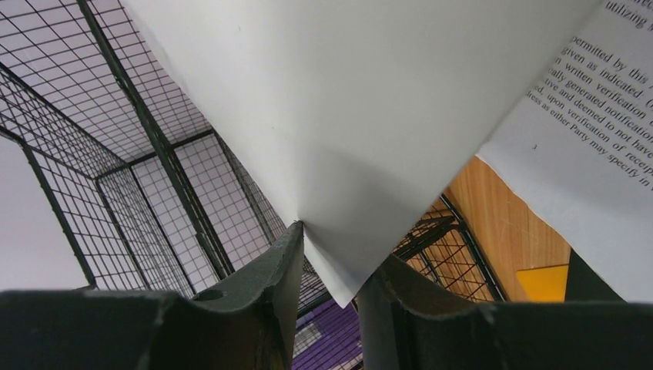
Of the two, the spot at pixel 265,239 and the spot at pixel 566,175, the one nearest the camera is the spot at pixel 566,175.
Of the two, the spot at pixel 429,226 and the spot at pixel 557,261, the one nearest the camera is the spot at pixel 557,261.
Of the two, the spot at pixel 219,213 and the spot at pixel 319,214, the one nearest the camera is the spot at pixel 319,214.
